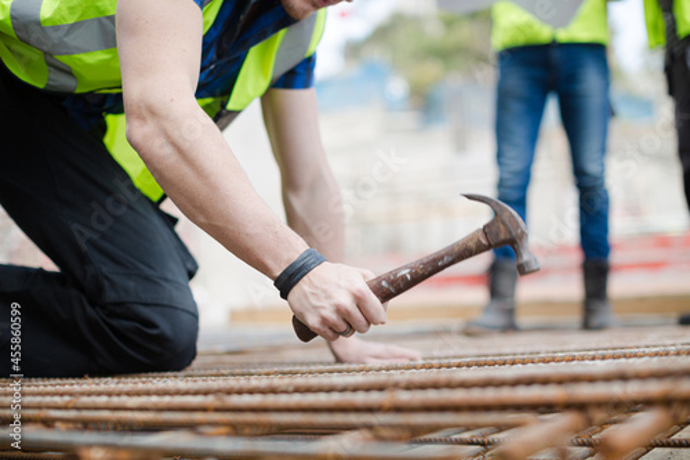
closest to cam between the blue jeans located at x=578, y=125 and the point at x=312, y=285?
I'd say the point at x=312, y=285.
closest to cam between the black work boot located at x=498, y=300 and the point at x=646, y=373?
I'd say the point at x=646, y=373.
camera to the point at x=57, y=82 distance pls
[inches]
That's 94.5 inches.
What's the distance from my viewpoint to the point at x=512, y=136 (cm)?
Maybe 381.8 centimeters.
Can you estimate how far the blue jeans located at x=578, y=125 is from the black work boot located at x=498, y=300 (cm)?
approx 70.6 centimeters
